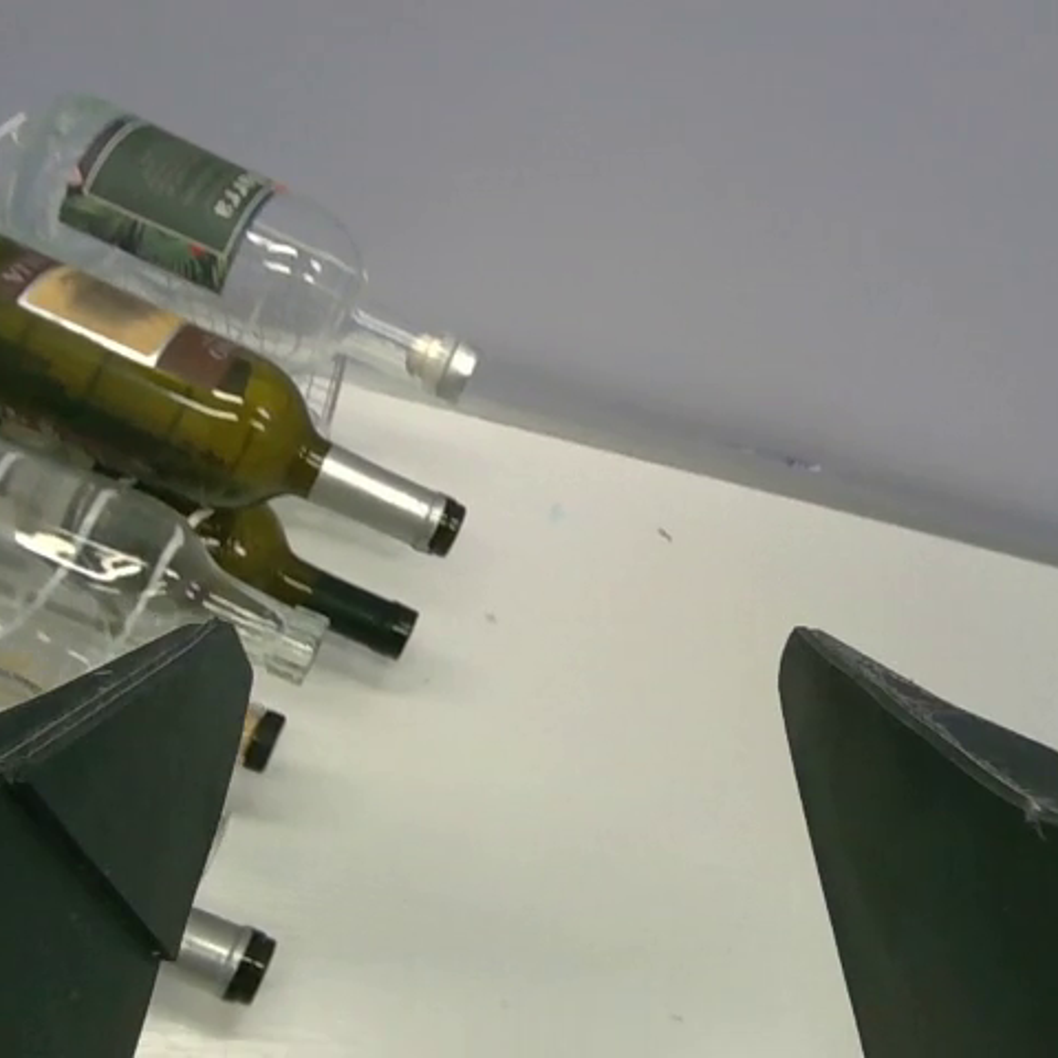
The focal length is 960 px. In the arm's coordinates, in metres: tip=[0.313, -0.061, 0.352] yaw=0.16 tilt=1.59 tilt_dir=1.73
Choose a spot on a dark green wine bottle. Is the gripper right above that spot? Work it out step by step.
Dark green wine bottle: at (78, 364)
Spot straight below the gripper: below the image
Gap right in the image ≈ -0.137 m
Gap up in the image ≈ 0.232 m
Image right, in the arm's axes = (cos(yaw), sin(yaw)) = (cos(0.16), sin(0.16)) = (0.987, 0.159)
Image up, in the arm's axes = (-sin(yaw), cos(yaw)) = (-0.159, 0.987)
Move = gap right × image right + gap up × image up = -0.137 × (0.987, 0.159) + 0.232 × (-0.159, 0.987) = (-0.172, 0.207) m
Target = tip + move = (0.313, -0.061) + (-0.172, 0.207) = (0.141, 0.146) m
Length of the move = √((-0.172)² + 0.207²) = 0.269 m
Lined up (within 0.02 m)? 0.269 ≥ 0.02, so no
